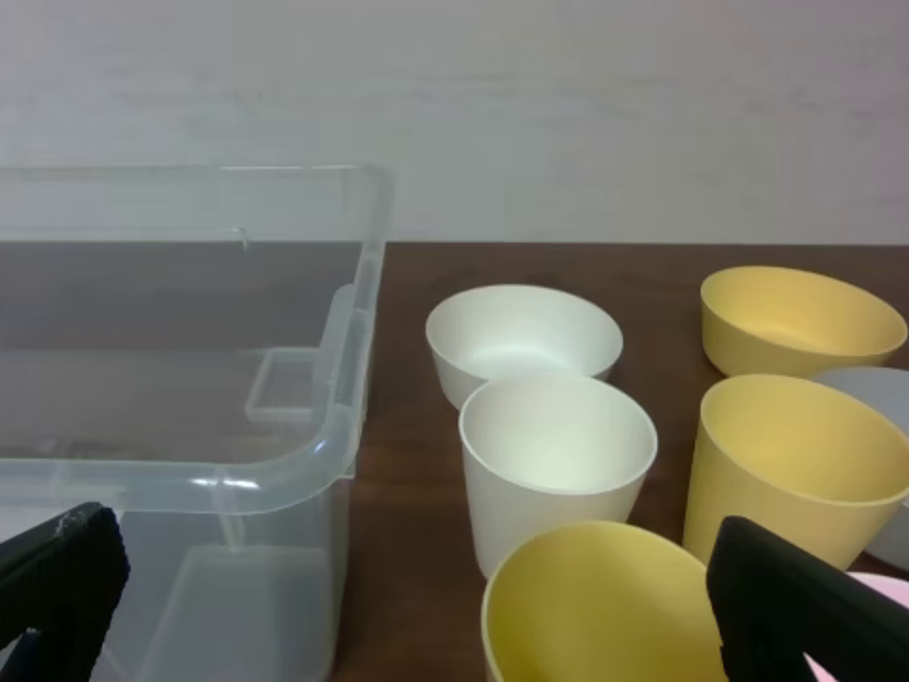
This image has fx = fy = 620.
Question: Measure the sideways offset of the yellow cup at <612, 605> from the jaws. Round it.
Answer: Right by 7 centimeters

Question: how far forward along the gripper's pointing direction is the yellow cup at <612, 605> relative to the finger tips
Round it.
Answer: Approximately 7 centimeters

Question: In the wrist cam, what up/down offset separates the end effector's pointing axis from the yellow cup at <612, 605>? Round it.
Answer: Down by 9 centimeters

